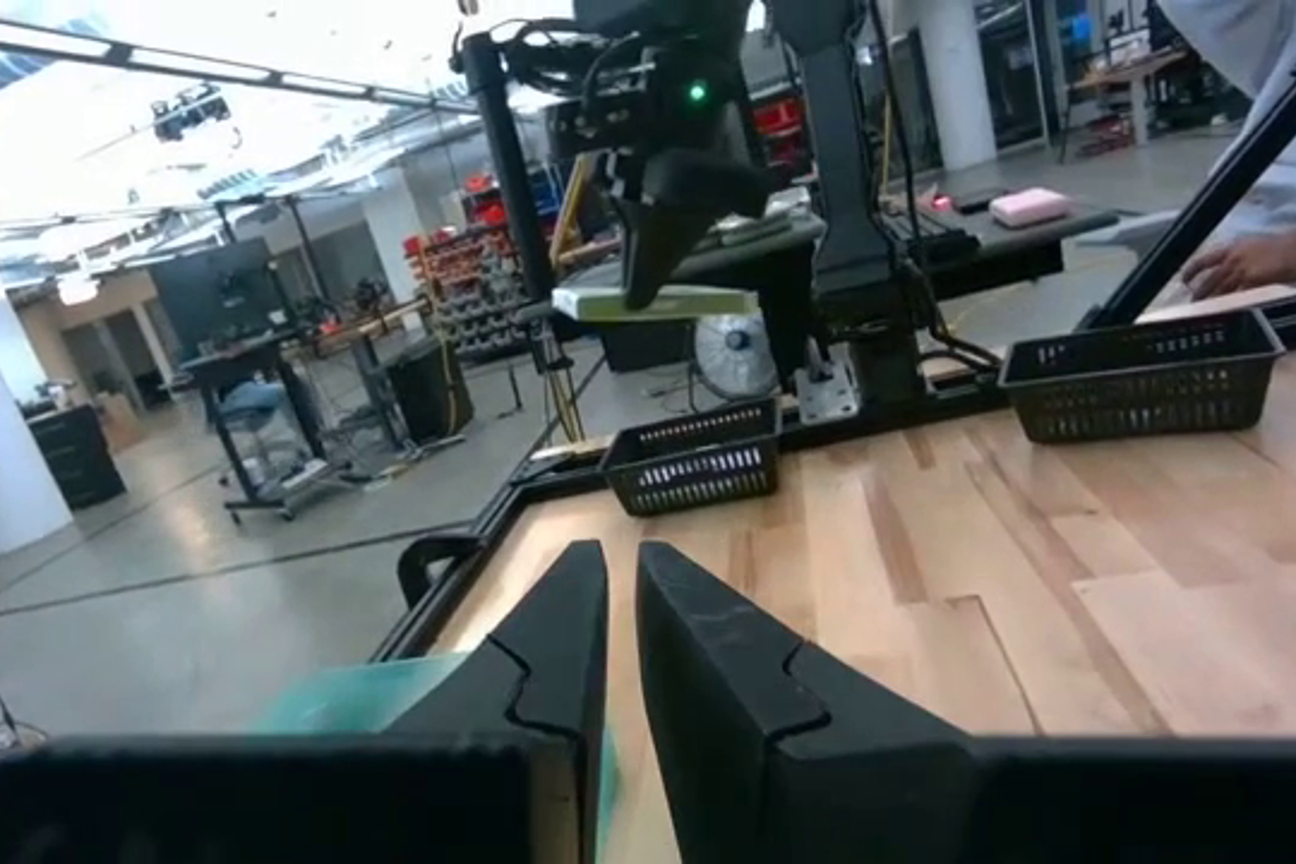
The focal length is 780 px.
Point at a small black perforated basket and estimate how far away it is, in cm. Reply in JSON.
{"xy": [682, 464], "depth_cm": 63.3}
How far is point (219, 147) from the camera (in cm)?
491.5
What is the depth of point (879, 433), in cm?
67.8
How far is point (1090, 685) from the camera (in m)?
0.34
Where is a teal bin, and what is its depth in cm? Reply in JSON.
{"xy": [346, 699], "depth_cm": 41.2}
